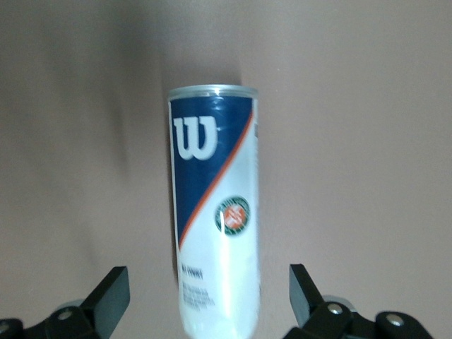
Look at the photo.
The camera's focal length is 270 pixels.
please estimate depth for the can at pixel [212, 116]
18.5 cm

Before approaching the can, how far must I move horizontally and vertically to be lined up?
right 0.1 cm, up 9.3 cm

